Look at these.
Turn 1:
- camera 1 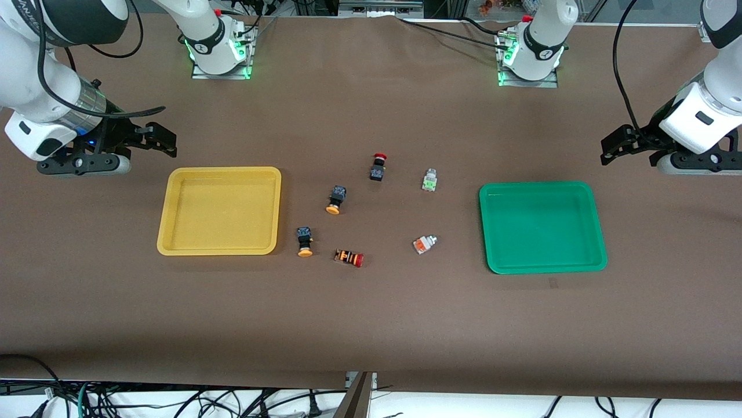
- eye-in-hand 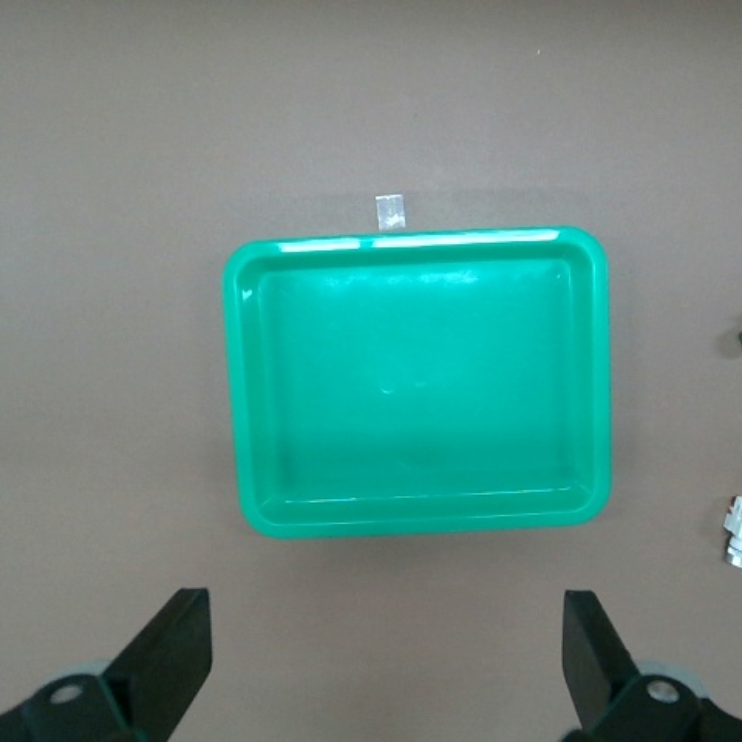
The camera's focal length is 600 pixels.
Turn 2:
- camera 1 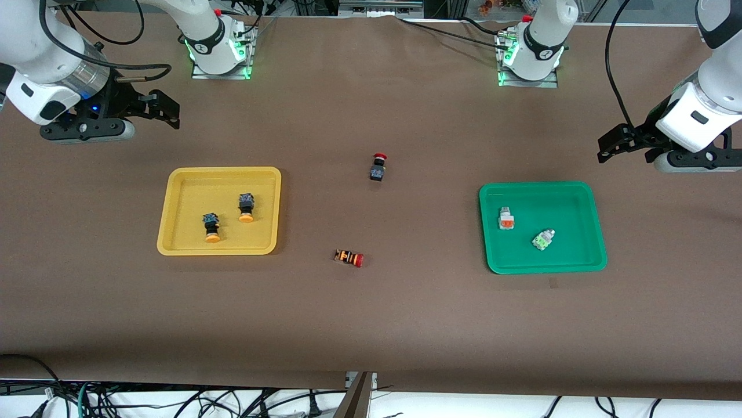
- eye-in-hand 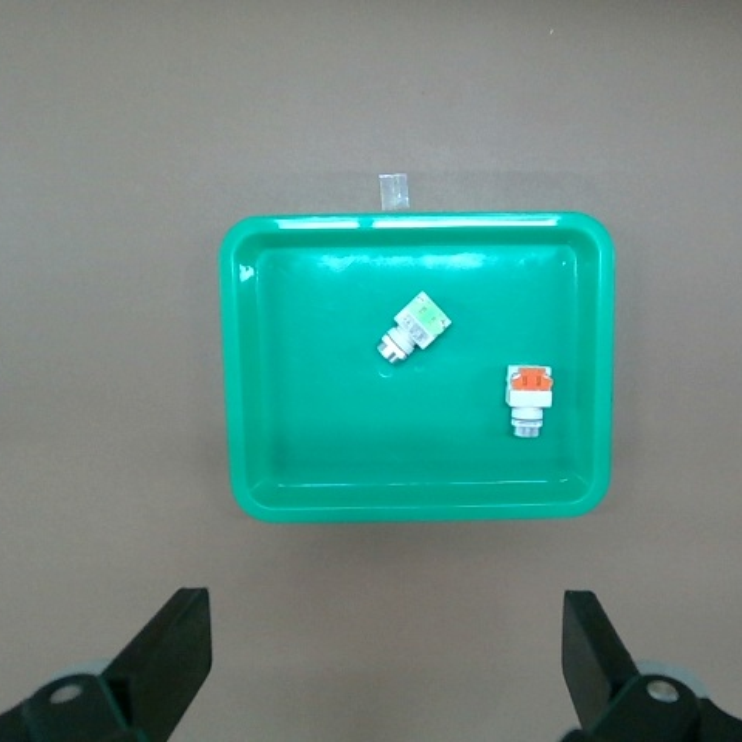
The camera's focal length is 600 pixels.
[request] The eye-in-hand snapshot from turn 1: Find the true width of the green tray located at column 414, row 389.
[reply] Roughly 33.0 centimetres.
